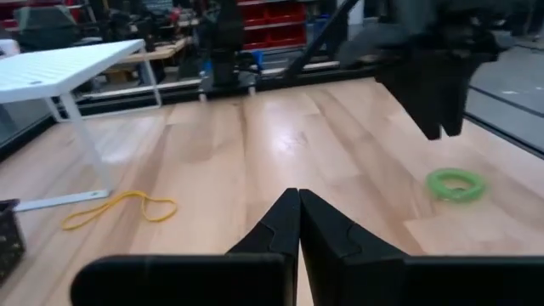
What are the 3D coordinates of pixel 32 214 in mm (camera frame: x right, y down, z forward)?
(-278, 68, 313)

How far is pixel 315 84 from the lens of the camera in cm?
62.0

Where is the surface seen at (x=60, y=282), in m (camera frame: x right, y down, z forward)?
(-0.179, 0.107, 0.229)

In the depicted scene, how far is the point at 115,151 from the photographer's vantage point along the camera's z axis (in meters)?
0.431

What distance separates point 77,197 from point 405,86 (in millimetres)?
384

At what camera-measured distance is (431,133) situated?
0.822ft

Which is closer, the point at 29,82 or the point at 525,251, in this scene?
the point at 525,251

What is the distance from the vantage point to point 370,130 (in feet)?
1.340

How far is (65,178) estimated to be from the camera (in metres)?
0.376

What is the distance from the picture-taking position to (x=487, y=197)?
0.863 ft

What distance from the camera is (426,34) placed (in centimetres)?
23.3

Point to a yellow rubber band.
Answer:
[131, 194]

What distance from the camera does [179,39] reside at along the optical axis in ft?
7.010

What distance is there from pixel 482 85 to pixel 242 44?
9.684ft

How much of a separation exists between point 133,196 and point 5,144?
31.7 cm

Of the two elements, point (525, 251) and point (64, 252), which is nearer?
point (525, 251)

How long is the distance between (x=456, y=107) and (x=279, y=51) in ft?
11.523

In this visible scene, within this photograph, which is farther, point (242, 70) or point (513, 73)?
point (513, 73)
